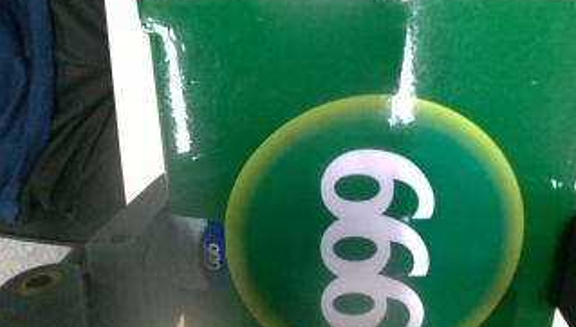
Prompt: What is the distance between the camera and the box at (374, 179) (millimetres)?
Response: 69

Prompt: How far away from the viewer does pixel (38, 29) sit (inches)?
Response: 14.3

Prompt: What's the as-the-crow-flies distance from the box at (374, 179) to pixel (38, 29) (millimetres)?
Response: 395

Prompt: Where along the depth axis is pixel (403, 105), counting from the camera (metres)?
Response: 0.065

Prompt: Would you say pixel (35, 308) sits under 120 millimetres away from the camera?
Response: yes

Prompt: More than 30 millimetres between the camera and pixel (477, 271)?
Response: yes

